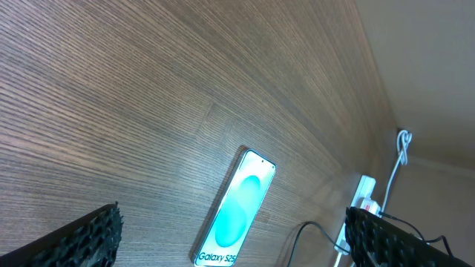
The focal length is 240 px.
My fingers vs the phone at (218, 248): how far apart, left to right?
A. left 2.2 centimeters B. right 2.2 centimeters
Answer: A
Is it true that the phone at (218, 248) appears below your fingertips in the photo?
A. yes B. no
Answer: A
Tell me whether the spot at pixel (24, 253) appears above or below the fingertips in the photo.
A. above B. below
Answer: B
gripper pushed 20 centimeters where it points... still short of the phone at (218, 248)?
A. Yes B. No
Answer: B
